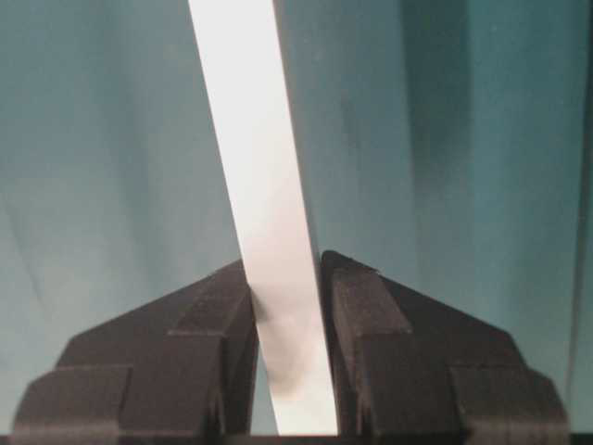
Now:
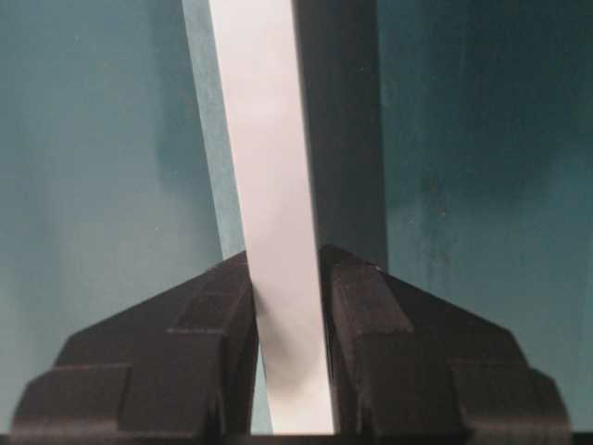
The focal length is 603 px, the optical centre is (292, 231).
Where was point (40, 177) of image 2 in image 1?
[142, 121]
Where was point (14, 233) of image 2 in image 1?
[126, 153]
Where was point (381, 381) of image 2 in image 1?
on the gripper
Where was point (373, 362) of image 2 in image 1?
on the gripper
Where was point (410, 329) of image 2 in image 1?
on the gripper
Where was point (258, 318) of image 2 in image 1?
moved
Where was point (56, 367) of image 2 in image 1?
on the gripper
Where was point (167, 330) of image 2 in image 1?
on the gripper
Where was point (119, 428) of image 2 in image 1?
on the gripper
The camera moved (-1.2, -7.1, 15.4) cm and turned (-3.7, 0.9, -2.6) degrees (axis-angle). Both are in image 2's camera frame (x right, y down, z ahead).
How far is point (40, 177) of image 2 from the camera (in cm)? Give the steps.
Same point in image 1: (142, 121)
Lens distortion: small
Corrected for the turn = (142, 121) rotated by (3.7, -0.9, 2.6) degrees = (136, 73)
Parallax in y = 73 − 177 = -104 px
Pixels from centre = 73 − 231 = -158 px
Depth = (focal length × move down − pixels from centre × move ahead) ÷ parallax = (603 × (-7.1) − (-158) × 15.4) ÷ (-104) = (-4281.3 − (-2433.2)) ÷ (-104) = -1848.1 ÷ (-104) = 17.8 cm
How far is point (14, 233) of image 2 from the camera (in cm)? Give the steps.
Same point in image 1: (126, 153)
Lens distortion: small
Corrected for the turn = (126, 153) rotated by (3.7, -0.9, 2.6) degrees = (119, 105)
Parallax in y = 105 − 233 = -128 px
Pixels from centre = 105 − 231 = -126 px
Depth = (focal length × move down − pixels from centre × move ahead) ÷ parallax = (603 × (-7.1) − (-126) × 15.4) ÷ (-128) = (-4281.3 − (-1940.4)) ÷ (-128) = -2340.9 ÷ (-128) = 18.3 cm
